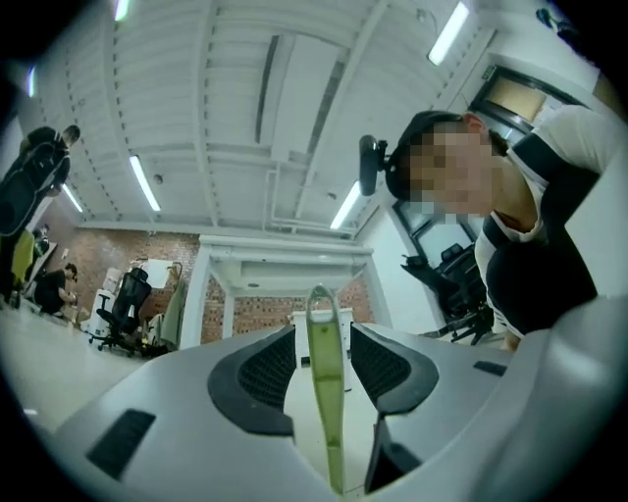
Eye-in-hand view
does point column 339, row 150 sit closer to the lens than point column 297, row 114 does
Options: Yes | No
No

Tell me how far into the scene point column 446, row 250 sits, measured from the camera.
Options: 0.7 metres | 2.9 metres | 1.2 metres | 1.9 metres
1.9 metres

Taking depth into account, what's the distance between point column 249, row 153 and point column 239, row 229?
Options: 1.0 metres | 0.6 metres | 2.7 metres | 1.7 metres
1.7 metres

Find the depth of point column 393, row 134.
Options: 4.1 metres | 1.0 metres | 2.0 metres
2.0 metres

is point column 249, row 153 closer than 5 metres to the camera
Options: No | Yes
Yes

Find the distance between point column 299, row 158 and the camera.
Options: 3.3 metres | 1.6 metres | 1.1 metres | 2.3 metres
2.3 metres

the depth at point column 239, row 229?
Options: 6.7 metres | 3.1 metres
3.1 metres

